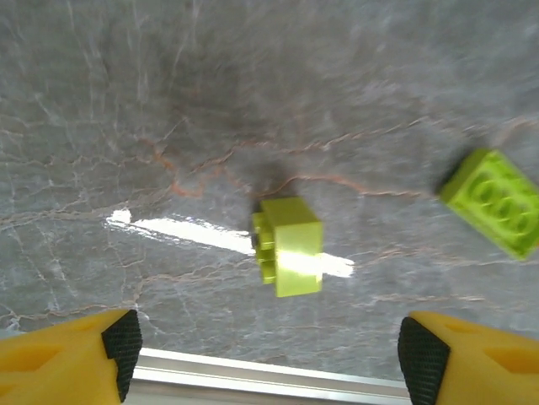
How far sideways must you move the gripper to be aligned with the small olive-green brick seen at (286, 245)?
Right 0.006 m

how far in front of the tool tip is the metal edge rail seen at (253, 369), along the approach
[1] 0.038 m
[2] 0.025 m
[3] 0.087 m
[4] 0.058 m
4

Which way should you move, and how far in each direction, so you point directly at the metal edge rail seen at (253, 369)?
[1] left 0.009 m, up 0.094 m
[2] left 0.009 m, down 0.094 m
2

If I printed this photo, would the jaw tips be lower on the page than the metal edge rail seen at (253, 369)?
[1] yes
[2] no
2

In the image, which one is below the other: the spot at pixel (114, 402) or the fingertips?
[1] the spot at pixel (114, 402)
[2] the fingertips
1

